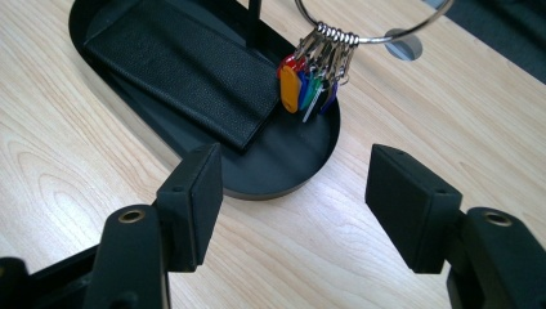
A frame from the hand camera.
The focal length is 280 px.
- point [224, 23] observed depth (m): 0.31
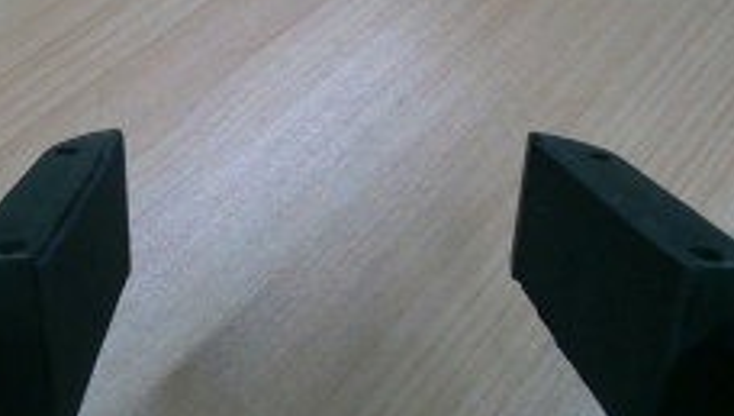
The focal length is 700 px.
- point [107, 391] observed depth (m): 0.11
